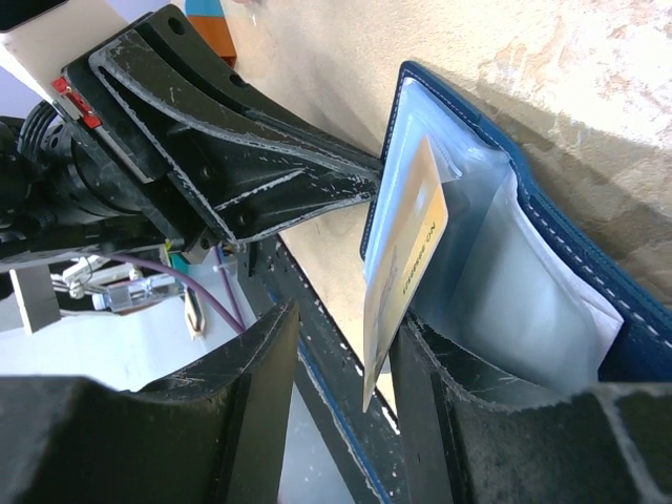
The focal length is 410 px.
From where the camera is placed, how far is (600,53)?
0.343 feet

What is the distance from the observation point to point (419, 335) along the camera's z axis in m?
0.105

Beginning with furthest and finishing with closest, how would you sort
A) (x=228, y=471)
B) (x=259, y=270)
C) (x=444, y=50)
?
1. (x=259, y=270)
2. (x=444, y=50)
3. (x=228, y=471)

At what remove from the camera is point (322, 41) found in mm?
218

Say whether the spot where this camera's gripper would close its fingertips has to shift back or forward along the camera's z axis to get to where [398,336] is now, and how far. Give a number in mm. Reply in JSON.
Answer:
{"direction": "back", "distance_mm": 29}

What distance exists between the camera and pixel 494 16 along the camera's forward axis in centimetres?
12.9

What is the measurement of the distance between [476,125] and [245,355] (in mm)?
99

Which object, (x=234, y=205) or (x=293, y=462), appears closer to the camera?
(x=234, y=205)

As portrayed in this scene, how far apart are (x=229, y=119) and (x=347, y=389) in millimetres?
192

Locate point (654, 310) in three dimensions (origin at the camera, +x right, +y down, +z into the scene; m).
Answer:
(0.070, 0.012, 0.092)

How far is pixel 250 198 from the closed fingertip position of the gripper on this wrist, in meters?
0.084

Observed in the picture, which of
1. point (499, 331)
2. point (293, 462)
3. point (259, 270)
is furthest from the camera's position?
point (293, 462)

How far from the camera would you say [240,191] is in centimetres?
19.4

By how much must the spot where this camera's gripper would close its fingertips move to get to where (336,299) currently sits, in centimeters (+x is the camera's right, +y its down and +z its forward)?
(-0.4, 1.0, 12.6)

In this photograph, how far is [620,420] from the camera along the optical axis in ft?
0.103

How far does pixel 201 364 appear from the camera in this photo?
3.42 inches

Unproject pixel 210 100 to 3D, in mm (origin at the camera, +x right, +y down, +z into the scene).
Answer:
(-56, -66, 171)

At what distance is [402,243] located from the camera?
0.141 metres

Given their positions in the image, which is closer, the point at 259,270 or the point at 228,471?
the point at 228,471

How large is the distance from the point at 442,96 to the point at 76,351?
2.882m

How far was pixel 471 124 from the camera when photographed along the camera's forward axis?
0.132 m

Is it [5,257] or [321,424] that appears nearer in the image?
[5,257]

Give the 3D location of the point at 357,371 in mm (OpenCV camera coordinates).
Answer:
(8, 73, 266)

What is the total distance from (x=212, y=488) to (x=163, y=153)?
147 millimetres

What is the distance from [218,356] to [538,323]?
84mm

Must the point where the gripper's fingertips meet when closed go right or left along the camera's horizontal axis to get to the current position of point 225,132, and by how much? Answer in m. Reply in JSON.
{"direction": "left", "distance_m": 0.047}

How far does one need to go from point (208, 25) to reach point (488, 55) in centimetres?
28.1
